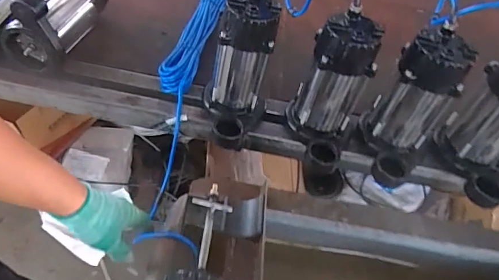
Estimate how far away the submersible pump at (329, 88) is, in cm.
65.1
